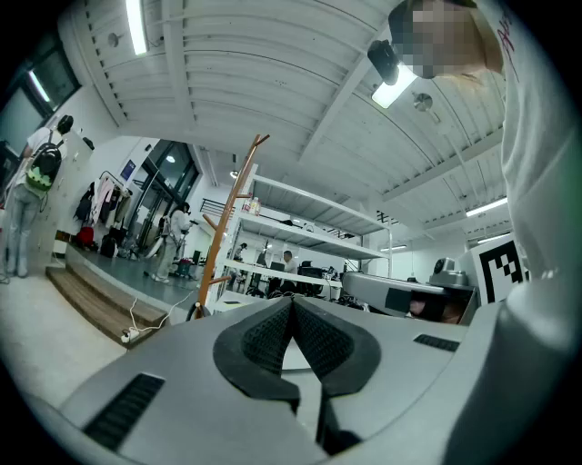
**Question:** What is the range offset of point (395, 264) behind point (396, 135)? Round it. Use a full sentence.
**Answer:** Point (395, 264) is farther from the camera than point (396, 135) by 11ft.

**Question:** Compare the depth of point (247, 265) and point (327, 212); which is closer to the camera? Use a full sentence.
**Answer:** In the comparison between point (247, 265) and point (327, 212), the closer to the camera is point (247, 265).

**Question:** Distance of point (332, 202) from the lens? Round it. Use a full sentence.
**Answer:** Point (332, 202) sits 5ft from the camera.

